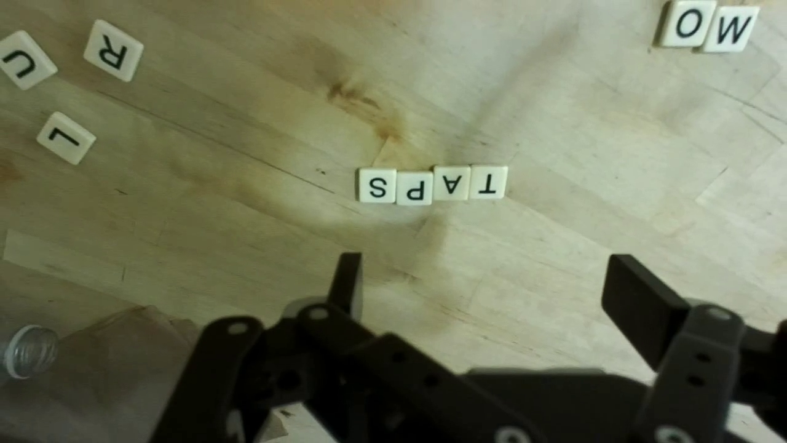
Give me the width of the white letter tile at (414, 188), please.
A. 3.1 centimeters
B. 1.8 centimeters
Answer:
B
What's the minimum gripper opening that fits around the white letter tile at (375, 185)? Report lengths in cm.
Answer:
1.9 centimeters.
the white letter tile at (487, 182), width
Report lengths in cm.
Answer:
1.9 centimeters.
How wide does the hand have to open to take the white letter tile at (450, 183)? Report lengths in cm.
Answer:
1.8 centimeters.
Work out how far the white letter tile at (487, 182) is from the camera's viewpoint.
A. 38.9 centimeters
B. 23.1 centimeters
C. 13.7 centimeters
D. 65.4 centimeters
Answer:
B
